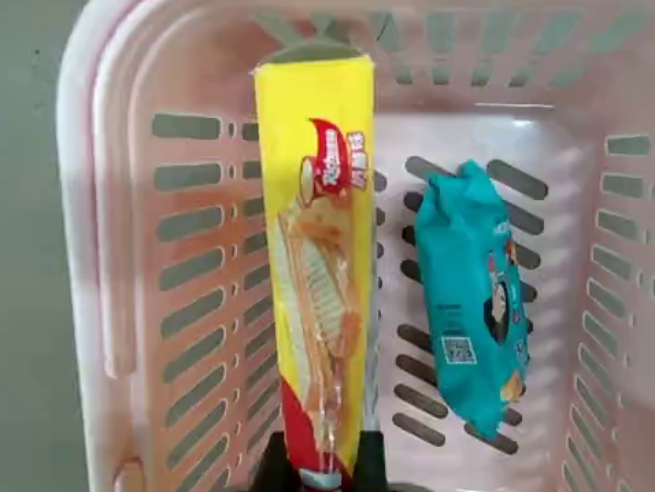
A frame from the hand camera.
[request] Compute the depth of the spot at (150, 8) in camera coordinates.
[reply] ~5.4 inches
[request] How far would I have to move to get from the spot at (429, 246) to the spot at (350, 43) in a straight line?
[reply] ~3.8 inches
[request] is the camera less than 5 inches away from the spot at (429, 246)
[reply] no
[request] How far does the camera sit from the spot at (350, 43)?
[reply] ~7.0 inches
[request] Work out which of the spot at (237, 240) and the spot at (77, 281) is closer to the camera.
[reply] the spot at (77, 281)
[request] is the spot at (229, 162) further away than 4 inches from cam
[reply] yes
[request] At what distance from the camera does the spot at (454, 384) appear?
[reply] ~9.9 inches
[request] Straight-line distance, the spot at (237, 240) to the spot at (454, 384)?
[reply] ~4.8 inches
